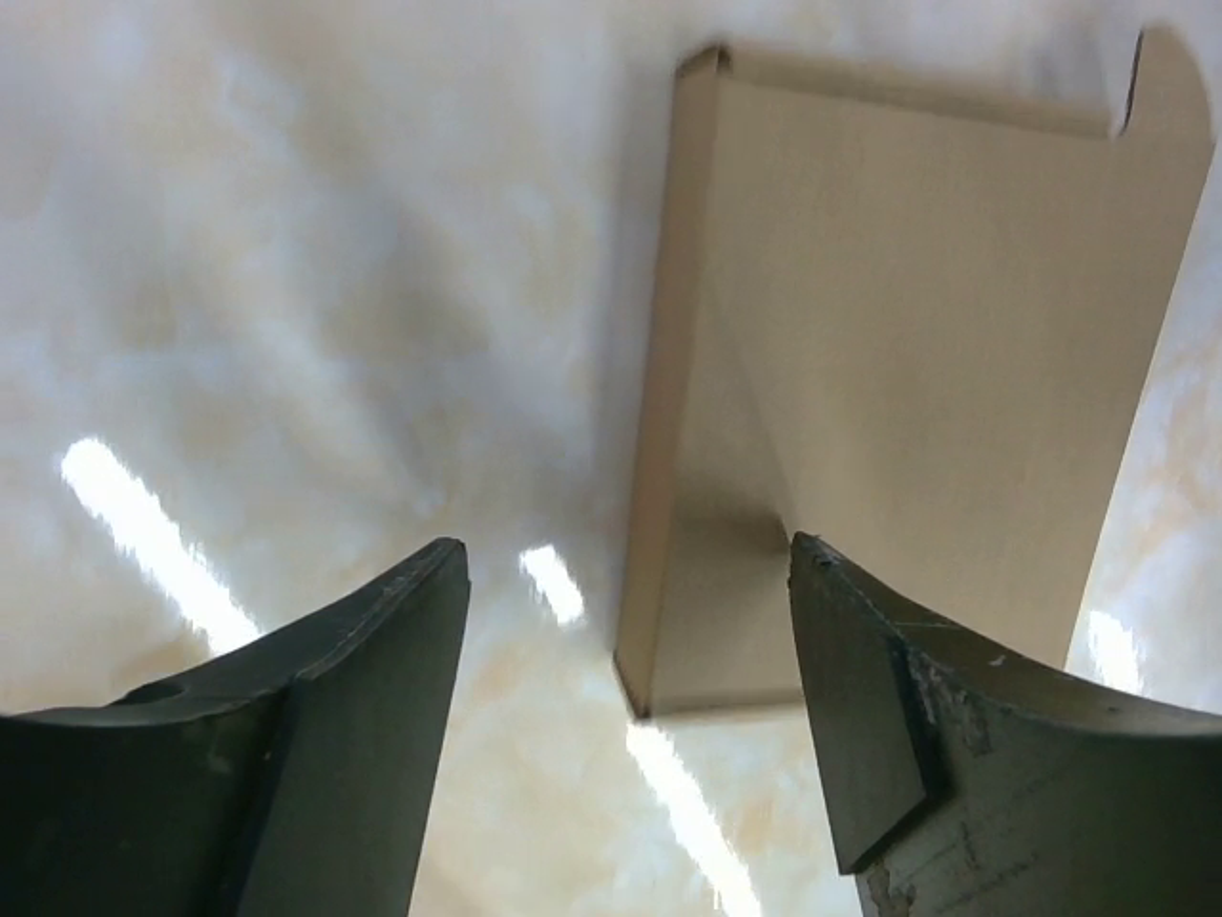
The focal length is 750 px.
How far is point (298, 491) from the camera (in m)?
0.15
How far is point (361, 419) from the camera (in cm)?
14.9
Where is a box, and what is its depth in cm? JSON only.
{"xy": [919, 276], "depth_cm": 14.0}
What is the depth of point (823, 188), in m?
0.13
